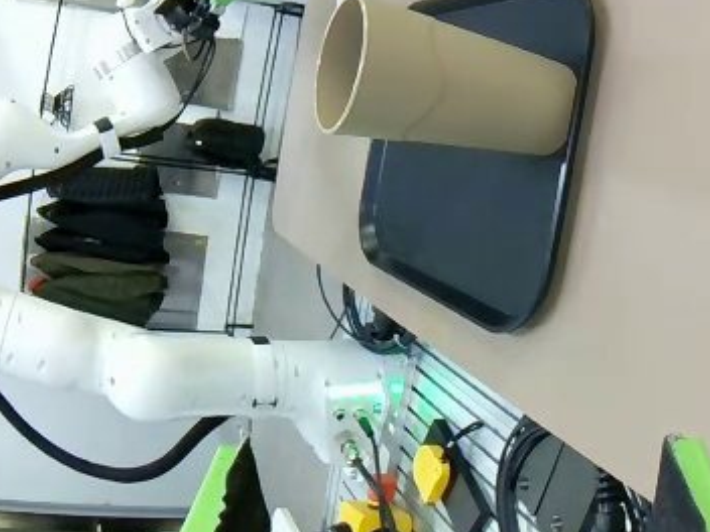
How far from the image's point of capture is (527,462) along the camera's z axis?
69.8 cm

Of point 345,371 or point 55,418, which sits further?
point 55,418

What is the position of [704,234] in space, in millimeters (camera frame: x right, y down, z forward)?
(182, -16, 351)

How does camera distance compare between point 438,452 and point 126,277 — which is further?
point 126,277

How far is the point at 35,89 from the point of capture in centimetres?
385.2

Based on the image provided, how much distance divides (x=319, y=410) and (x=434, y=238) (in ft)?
1.433

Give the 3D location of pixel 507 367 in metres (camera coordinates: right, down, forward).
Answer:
(0.108, 0.074, 0.514)

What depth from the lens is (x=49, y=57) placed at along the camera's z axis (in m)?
3.836

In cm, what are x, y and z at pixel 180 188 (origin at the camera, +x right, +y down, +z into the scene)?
(-104.9, -45.7, 428.5)

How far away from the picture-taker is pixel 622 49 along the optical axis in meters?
0.421

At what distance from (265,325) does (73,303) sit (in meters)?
1.155

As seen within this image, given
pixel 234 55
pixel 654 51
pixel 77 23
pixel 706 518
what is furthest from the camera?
pixel 234 55

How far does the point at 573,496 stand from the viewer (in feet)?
2.069

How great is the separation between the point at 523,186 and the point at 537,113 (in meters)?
0.075

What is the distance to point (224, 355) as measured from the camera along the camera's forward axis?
37.82 inches

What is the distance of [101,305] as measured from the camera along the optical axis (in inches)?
156.05

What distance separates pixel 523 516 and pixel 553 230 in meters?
0.378

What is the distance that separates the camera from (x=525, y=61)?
441mm

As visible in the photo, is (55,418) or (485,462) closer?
(485,462)

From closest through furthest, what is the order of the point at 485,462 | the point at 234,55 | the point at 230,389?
the point at 485,462 < the point at 230,389 < the point at 234,55

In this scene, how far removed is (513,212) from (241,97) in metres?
3.906

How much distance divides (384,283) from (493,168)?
0.212m

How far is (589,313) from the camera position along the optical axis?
17.10 inches
